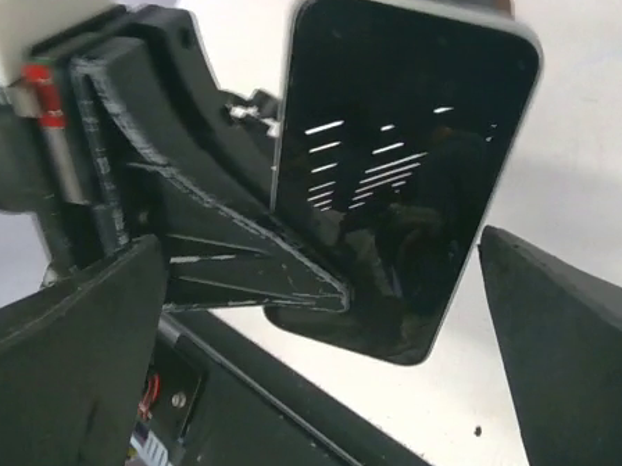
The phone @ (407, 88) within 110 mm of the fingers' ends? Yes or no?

Yes.

